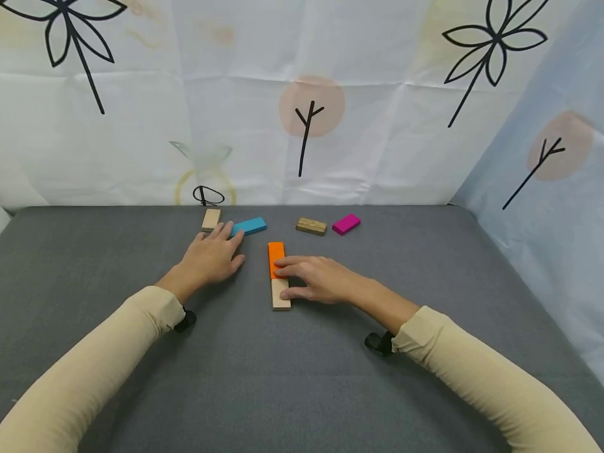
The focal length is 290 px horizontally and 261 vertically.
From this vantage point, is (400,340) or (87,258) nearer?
(400,340)

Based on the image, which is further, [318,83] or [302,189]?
[302,189]

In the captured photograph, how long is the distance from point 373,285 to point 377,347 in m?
0.099

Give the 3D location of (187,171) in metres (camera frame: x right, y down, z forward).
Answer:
(-0.231, -0.123, 0.578)

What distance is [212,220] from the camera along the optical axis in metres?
0.602

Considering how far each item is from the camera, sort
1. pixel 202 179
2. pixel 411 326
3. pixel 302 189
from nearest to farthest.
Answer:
pixel 411 326 < pixel 202 179 < pixel 302 189

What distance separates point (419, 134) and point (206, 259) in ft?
1.527

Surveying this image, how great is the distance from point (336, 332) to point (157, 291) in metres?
0.284

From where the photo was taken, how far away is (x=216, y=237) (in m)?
0.507

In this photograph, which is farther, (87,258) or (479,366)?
(87,258)

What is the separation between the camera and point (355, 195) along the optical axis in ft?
2.214

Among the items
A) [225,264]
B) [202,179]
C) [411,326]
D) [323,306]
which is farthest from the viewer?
[202,179]

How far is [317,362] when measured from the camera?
443 mm

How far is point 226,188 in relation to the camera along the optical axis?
0.620 metres

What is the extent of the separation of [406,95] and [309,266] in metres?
0.365

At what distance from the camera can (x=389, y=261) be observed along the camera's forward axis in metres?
0.594

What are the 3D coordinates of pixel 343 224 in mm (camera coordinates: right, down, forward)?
(86, -4, 632)

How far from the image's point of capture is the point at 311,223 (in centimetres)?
62.7

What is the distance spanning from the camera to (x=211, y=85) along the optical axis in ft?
1.490

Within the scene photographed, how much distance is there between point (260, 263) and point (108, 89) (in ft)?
1.294

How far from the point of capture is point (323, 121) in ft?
1.721

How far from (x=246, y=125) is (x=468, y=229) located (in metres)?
0.533

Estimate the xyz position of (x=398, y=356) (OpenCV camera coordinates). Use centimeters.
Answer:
(14.6, 22.0, 46.4)
